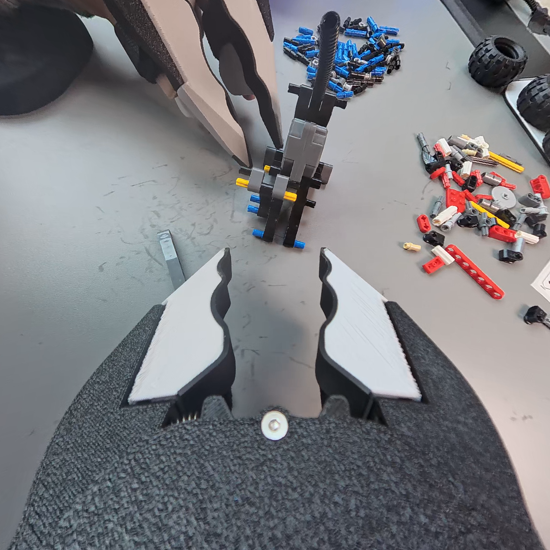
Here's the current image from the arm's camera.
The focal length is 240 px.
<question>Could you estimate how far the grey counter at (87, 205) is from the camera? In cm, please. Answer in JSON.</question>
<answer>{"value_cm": 16.8}</answer>
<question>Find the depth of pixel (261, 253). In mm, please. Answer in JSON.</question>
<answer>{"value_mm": 174}</answer>
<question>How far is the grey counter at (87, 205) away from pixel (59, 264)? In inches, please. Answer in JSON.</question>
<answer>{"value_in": 1.8}</answer>
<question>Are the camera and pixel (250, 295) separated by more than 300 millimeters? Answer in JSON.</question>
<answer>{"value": false}</answer>
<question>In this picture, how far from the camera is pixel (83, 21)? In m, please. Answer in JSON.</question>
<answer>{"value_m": 0.222}</answer>
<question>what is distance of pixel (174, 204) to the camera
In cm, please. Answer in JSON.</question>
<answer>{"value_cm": 17.7}</answer>
